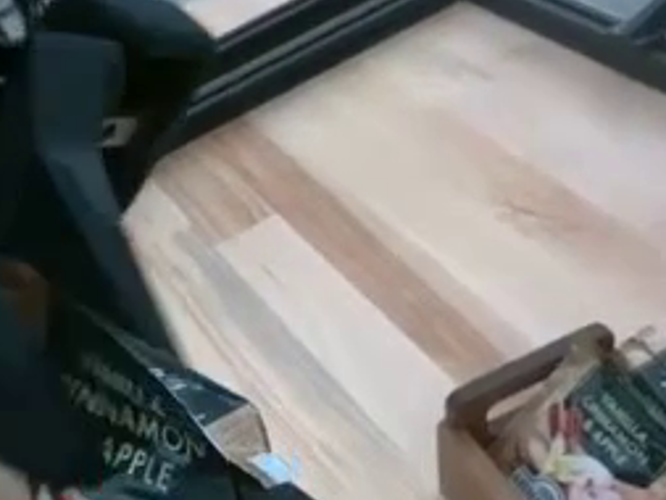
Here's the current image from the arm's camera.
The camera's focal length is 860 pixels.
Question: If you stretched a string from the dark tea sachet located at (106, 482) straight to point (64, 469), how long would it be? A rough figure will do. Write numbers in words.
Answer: seven millimetres

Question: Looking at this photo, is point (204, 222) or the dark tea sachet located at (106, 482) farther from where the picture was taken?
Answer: point (204, 222)

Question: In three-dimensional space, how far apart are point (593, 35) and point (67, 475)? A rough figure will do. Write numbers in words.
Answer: five hundred thirty-seven millimetres

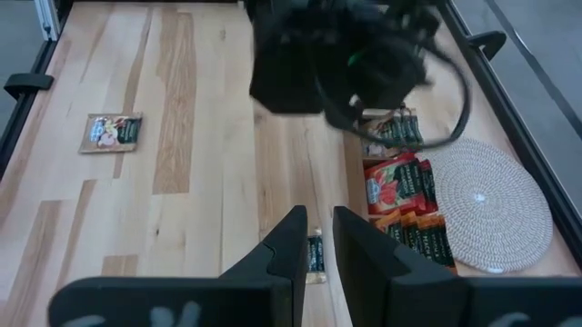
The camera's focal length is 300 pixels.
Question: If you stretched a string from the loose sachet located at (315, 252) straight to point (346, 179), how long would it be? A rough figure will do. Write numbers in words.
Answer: one hundred ten millimetres

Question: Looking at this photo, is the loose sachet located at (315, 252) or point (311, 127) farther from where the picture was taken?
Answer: point (311, 127)

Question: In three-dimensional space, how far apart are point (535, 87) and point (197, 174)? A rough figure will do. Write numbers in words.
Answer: two thousand three hundred twenty-three millimetres

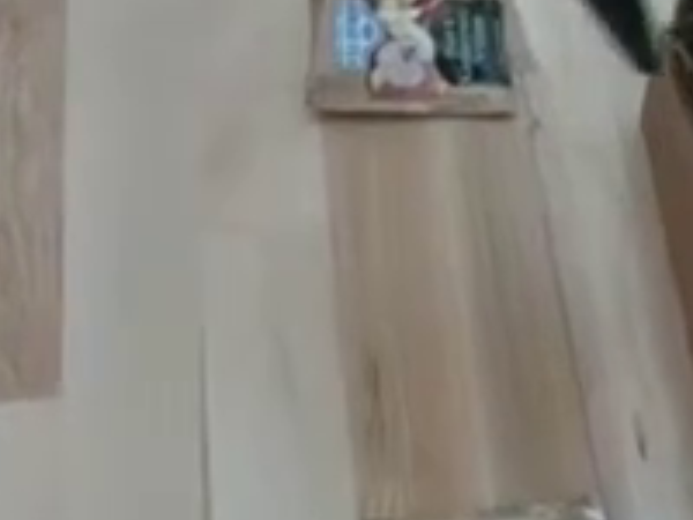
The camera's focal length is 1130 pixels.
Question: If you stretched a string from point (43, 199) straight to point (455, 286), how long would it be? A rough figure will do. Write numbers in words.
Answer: one hundred forty-two millimetres

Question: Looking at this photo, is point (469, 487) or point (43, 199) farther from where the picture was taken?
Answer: point (43, 199)

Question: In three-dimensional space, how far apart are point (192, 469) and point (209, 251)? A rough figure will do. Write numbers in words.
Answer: seventy-nine millimetres

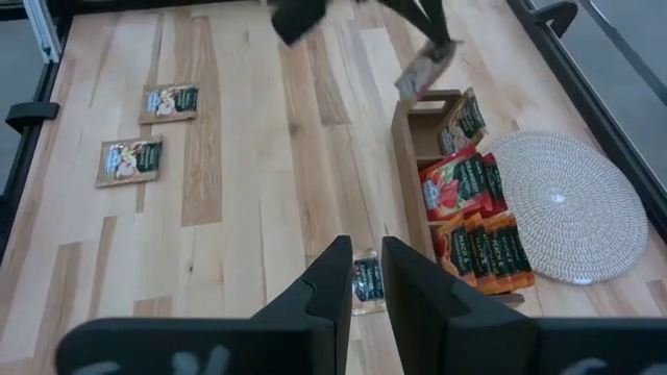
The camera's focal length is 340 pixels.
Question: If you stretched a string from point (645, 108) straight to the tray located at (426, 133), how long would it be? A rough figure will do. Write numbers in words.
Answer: one thousand nine hundred sixty millimetres

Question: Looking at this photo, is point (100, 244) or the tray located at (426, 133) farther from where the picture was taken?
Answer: the tray located at (426, 133)

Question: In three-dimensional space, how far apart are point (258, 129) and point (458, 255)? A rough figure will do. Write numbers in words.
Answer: two hundred eighty-six millimetres

